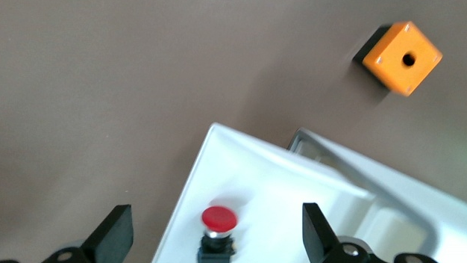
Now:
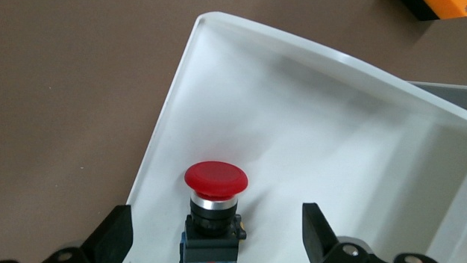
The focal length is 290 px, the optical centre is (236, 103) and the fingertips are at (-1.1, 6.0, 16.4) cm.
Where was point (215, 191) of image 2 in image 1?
[219, 227]
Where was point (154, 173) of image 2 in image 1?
[183, 212]
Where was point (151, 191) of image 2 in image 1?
[181, 223]
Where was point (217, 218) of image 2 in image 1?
[219, 242]
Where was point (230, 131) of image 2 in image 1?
[229, 188]
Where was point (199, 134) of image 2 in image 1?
[210, 190]
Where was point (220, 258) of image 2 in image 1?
out of view
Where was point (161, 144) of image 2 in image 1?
[188, 194]
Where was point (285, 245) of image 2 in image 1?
[260, 256]
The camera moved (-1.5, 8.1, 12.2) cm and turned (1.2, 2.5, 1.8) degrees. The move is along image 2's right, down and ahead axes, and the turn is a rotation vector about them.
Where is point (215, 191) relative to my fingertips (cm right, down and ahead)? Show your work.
Same point in image 1: (219, 227)
Lens distortion: small
Without the rotation = (219, 227) rotated by (-1.2, -2.5, -1.8) degrees = (210, 235)
Shift in y = 235 - 191 = 44 px
Pixels from centre = 235 - 103 = 132 px
Depth = (focal length * move down - pixels from centre * move ahead) / shift = (290 * 8.1 - 132 * 12.2) / 44 = (2349 - 1610.4) / 44 = 738.6 / 44 = 16.8 cm
Right of the camera = (x - centre x) * depth / focal length = (215 - 236) * 16.8 / 290 = -1.2 cm
Down from the camera = (y - centre y) * depth / focal length = (191 - 103) * 16.8 / 290 = 5.1 cm
Offset = (right, down, depth) - fingertips = (-1.2, 5.1, 16.8) - (-1.1, 6.0, 16.4) = (-0.1, -0.9, 0.4) cm
Between the fingers? maybe
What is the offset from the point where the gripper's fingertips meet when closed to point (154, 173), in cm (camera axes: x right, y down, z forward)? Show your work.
Same point in image 1: (183, 212)
Lens distortion: small
Without the rotation = (183, 212) rotated by (-1.2, -2.5, -1.8) degrees = (173, 222)
Shift in y = 222 - 173 = 49 px
Pixels from centre = 222 - 103 = 119 px
Depth = (focal length * move down - pixels from centre * move ahead) / shift = (290 * 8.1 - 119 * 12.2) / 49 = (2349 - 1451.8) / 49 = 897.2 / 49 = 18.3 cm
Right of the camera = (x - centre x) * depth / focal length = (154 - 236) * 18.3 / 290 = -5.2 cm
Down from the camera = (y - centre y) * depth / focal length = (173 - 103) * 18.3 / 290 = 4.4 cm
Offset = (right, down, depth) - fingertips = (-5.2, 4.4, 18.3) - (-1.1, 6.0, 16.4) = (-4.1, -1.6, 1.9) cm
Between the fingers? no
